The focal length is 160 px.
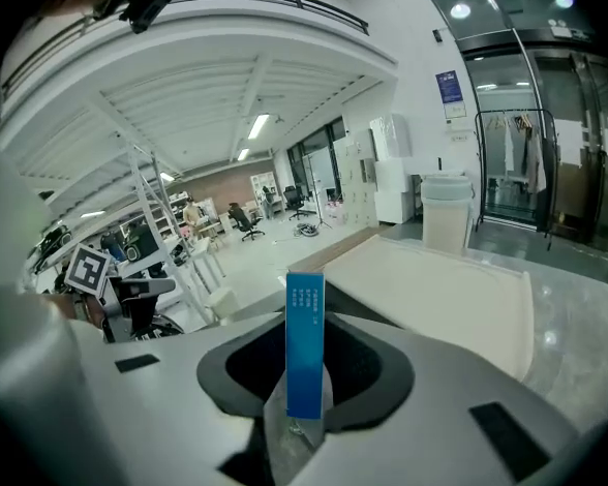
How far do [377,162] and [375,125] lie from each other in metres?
0.583

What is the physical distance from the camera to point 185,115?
5.537 feet

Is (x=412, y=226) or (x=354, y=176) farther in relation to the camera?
(x=354, y=176)

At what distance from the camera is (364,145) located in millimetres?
2129

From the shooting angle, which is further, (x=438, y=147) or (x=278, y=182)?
(x=278, y=182)

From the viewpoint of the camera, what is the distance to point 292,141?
167.85 inches

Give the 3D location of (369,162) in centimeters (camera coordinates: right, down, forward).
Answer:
(98.7, -121.3, 209.0)

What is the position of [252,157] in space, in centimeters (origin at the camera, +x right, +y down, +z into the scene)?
(-186.0, -305.6, 507.3)

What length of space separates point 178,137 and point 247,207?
3394mm

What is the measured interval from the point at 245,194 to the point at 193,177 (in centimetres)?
192.0

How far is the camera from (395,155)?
182.4 cm

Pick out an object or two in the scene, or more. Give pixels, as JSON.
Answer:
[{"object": "lid", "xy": [448, 188]}]

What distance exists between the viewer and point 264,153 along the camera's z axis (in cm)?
514.9

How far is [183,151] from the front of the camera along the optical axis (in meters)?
2.955

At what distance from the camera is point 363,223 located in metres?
2.867

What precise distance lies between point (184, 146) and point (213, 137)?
0.707 m

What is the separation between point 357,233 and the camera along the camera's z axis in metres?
2.597

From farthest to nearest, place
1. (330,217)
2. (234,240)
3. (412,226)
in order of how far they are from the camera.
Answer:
1. (234,240)
2. (330,217)
3. (412,226)
